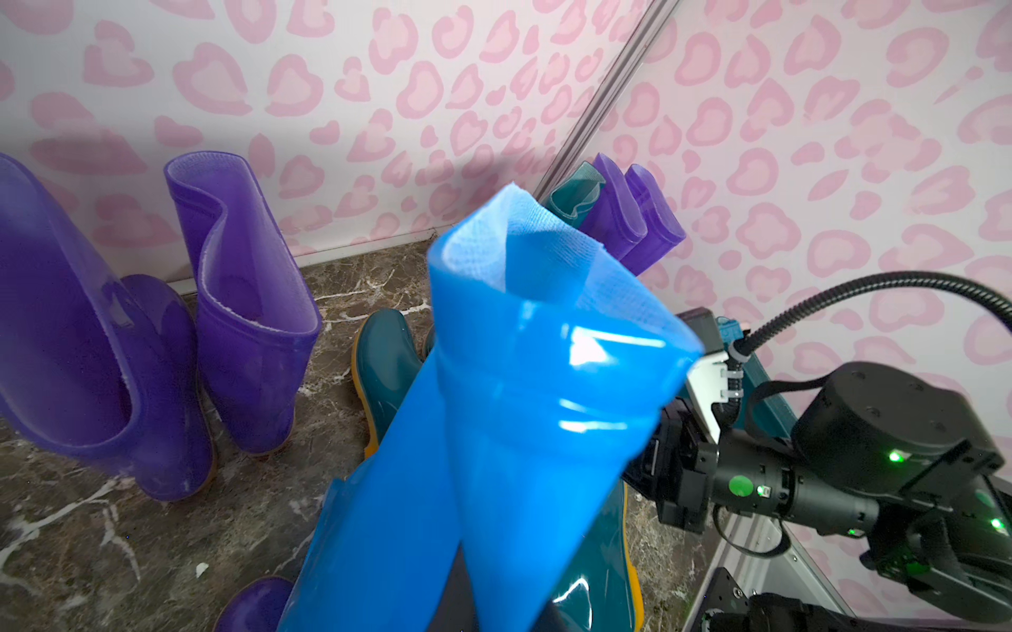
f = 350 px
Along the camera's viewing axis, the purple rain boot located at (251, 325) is 8 in out.
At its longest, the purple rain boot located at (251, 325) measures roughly 11 in.
